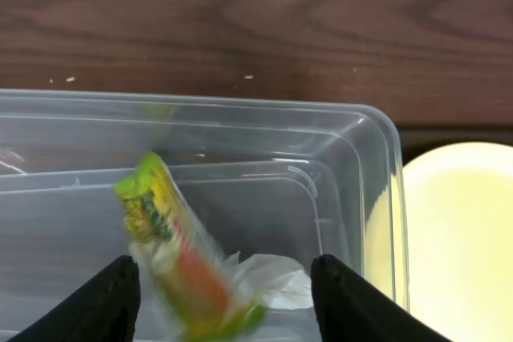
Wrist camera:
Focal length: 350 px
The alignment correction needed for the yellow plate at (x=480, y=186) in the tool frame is 199 mm right and 68 mm down.
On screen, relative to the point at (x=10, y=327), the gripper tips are higher.
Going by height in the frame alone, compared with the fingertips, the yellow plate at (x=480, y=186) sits higher.
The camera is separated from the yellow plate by 263 mm.
